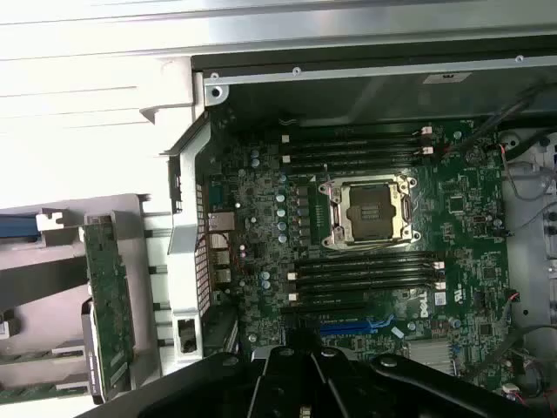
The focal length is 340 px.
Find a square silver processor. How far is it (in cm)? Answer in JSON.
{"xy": [370, 205], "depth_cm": 35.4}
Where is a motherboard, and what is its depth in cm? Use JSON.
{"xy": [351, 231], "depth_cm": 35.1}
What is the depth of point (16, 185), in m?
0.37
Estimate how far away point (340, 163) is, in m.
0.36
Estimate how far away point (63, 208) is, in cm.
36.6
